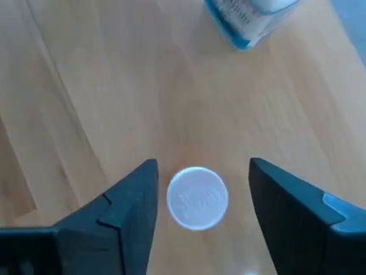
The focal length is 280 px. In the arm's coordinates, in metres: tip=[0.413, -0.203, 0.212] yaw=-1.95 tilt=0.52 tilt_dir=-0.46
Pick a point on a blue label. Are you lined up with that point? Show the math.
Blue label: at (257, 3)
Going straight down, the gripper lands at: (204, 169)
Offset right in the picture ≈ 0.028 m
Offset up in the picture ≈ 0.081 m
Picture right, in the arm's axes = (cos(yaw), sin(yaw)) = (cos(-1.95), sin(-1.95)) = (-0.370, -0.929)
Picture up, in the arm's axes = (-sin(yaw), cos(yaw)) = (0.929, -0.370)
Move = offset right · picture right + offset up · picture up = 0.028 · (-0.370, -0.929) + 0.081 · (0.929, -0.370) = (0.065, -0.056) m
Goal = tip + move = (0.413, -0.203) + (0.065, -0.056) = (0.478, -0.259) m
Distance to move = √(0.065² + (-0.056)²) = 0.086 m
Lined up (within 0.02 m)? 0.086 ≥ 0.02, so no
